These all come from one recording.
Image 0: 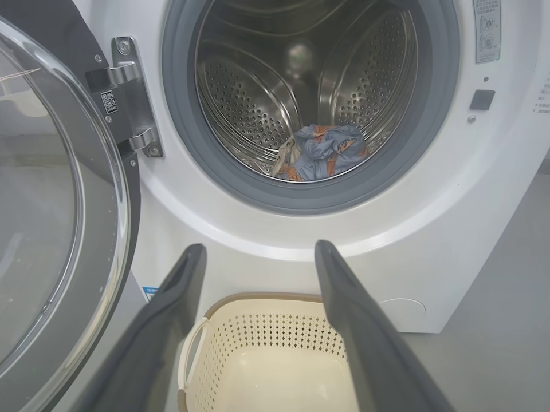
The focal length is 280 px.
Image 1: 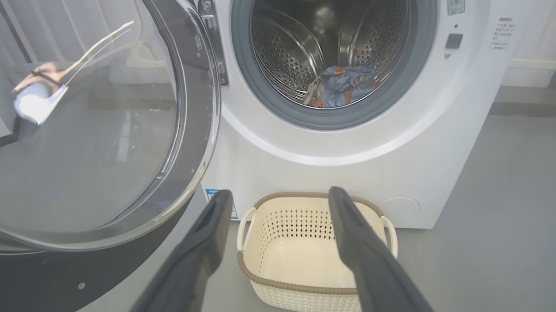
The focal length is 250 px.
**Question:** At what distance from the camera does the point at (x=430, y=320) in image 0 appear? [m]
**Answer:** 0.502

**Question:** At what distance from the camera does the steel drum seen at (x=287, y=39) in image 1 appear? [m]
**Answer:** 0.676

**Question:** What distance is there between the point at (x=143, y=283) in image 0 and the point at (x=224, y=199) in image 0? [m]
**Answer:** 0.235

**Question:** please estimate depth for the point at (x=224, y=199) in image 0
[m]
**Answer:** 0.395

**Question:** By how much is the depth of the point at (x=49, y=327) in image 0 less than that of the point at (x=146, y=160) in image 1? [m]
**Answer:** 0.088

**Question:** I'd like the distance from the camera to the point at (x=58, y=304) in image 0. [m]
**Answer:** 0.240

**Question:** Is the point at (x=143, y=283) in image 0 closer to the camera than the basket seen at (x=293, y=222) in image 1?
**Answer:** yes

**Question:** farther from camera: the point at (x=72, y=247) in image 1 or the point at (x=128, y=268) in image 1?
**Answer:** point at (x=128, y=268) in image 1

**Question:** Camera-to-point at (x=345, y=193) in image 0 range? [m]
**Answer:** 0.385

